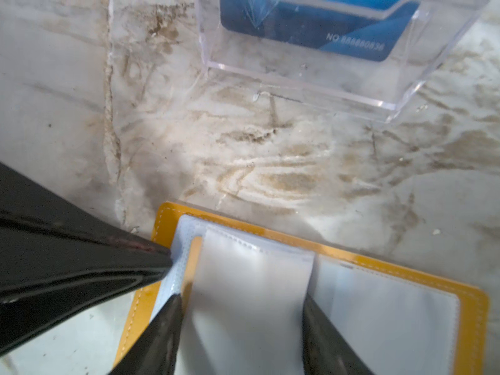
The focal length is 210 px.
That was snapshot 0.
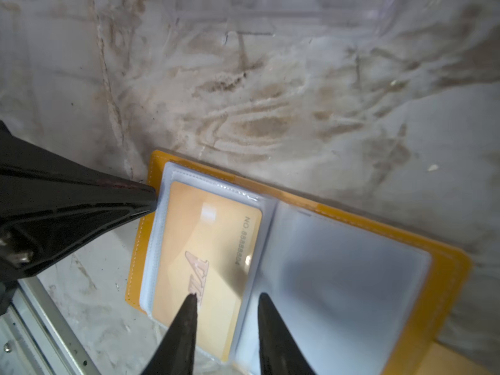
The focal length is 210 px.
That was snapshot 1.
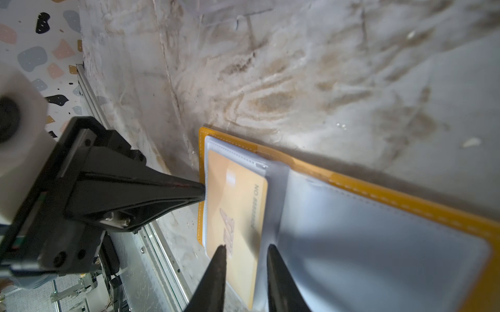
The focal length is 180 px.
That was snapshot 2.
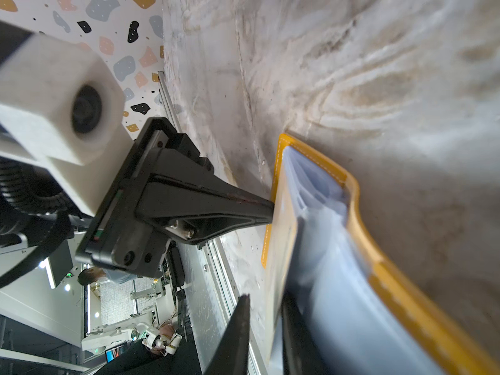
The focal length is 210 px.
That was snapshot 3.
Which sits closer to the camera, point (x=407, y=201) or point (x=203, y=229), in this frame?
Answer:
Point (x=407, y=201) sits closer.
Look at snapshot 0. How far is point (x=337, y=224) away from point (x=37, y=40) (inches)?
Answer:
Somewhere around 8.3 inches.
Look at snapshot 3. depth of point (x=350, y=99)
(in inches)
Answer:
Point (x=350, y=99) sits about 3.3 inches away.
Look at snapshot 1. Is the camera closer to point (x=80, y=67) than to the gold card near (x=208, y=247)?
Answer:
No.
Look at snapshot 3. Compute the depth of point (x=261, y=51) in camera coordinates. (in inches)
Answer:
About 5.3 inches.
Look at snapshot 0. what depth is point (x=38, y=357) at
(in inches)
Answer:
About 4.3 inches from the camera.
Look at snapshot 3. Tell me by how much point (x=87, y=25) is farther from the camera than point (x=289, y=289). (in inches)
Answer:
13.3 inches farther.
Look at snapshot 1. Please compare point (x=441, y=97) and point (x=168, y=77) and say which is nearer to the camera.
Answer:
point (x=441, y=97)
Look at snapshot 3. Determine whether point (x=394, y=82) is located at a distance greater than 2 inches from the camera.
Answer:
Yes.
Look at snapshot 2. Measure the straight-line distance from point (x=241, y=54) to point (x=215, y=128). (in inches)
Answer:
That's roughly 2.0 inches.
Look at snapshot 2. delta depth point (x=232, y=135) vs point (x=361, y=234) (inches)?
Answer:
That's about 1.8 inches.
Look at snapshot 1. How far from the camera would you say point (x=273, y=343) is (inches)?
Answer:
Depth: 2.7 inches.
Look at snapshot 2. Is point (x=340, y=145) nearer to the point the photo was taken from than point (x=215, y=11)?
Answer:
Yes.
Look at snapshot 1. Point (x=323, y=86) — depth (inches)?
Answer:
Roughly 3.9 inches from the viewpoint.
